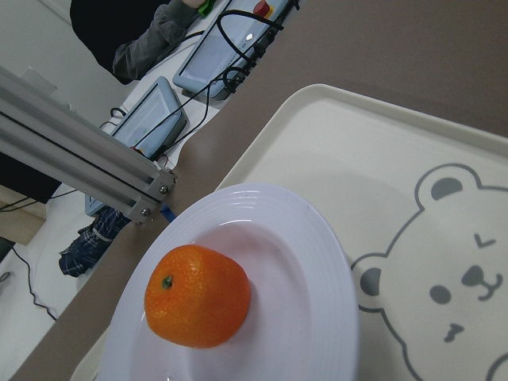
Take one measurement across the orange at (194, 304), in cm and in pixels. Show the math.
Physical size ≈ 5.6 cm
Edge pixels: (179, 343), (216, 251)
Apparent size = √((216 − 179)² + (343 − 251)²) = 99 px
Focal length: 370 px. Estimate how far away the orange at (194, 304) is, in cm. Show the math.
Depth = focal length × physical size / apparent size = 370 × 5.6 / 99 = 20.9 cm
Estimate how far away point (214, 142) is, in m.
0.409
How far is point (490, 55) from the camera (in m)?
0.242
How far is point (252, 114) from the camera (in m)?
0.390
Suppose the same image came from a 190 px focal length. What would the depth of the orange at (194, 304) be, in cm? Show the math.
Depth = focal length × physical size / apparent size = 190 × 5.6 / 99 = 10.7 cm
